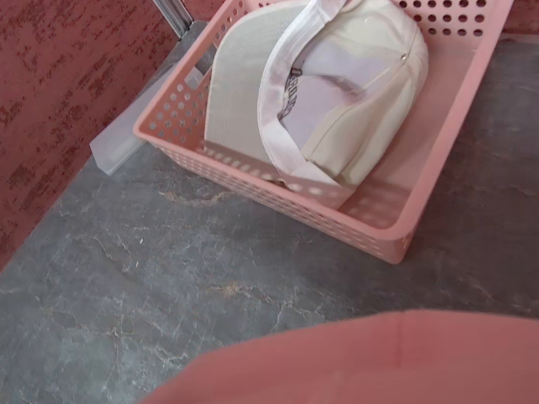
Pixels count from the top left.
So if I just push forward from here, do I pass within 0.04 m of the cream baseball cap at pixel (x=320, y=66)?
No
